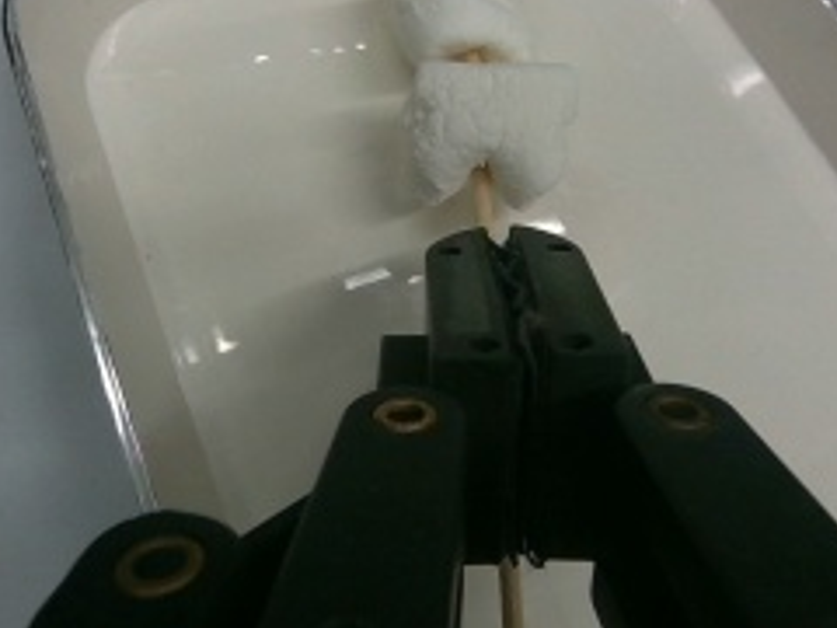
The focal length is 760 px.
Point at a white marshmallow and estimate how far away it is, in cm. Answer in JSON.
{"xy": [489, 113], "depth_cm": 10.0}
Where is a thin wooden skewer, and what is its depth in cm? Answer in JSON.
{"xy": [510, 584], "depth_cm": 8.8}
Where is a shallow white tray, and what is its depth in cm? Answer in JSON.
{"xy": [828, 287], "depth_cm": 14.3}
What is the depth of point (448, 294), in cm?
8.8
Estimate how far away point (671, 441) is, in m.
0.07
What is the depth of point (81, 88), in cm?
12.8
